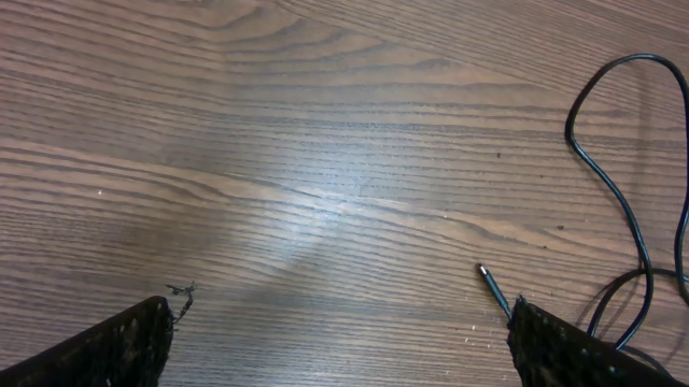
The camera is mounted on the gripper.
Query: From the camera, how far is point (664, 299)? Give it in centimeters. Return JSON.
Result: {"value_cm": 31.4}
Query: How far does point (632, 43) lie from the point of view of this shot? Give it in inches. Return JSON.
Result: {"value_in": 12.9}
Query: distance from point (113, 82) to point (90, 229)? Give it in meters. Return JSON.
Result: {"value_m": 0.092}
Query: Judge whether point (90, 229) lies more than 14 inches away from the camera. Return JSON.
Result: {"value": false}
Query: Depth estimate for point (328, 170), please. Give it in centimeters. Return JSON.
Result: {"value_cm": 24.5}
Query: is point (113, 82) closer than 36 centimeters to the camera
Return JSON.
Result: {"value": true}
